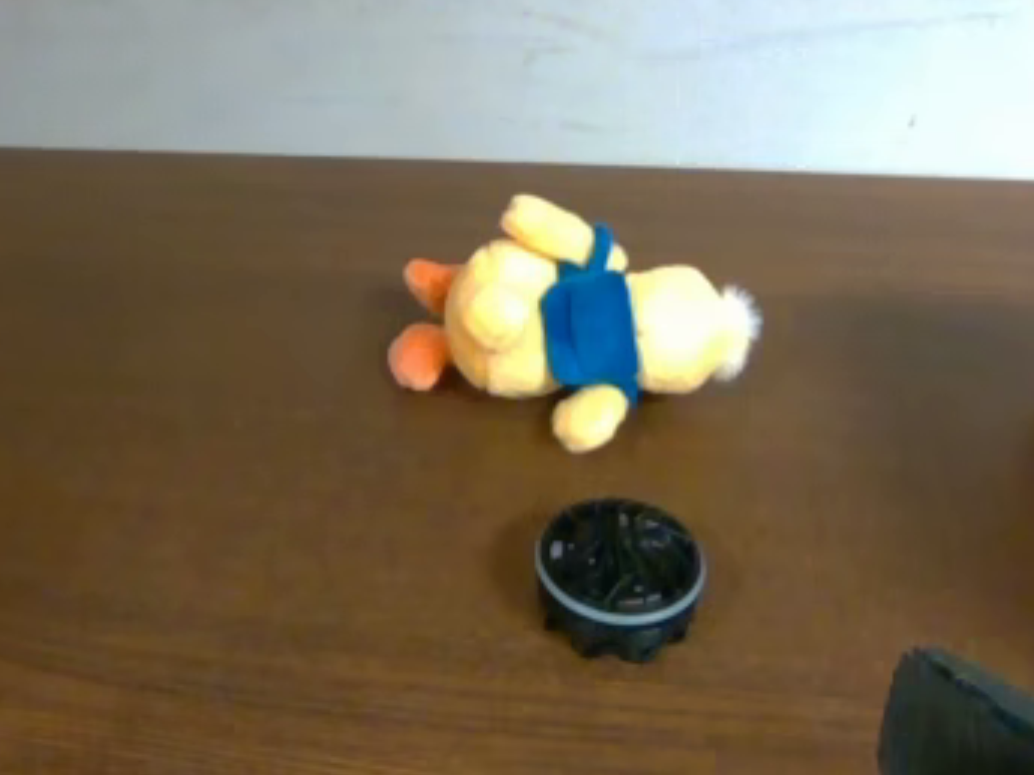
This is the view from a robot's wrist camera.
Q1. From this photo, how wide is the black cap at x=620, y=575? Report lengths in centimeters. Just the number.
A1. 5.0

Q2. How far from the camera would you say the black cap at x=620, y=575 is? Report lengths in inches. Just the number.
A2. 11.8

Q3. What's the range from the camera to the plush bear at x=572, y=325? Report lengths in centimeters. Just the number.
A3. 37.3

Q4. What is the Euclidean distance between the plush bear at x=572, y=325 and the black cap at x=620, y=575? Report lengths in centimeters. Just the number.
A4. 10.8

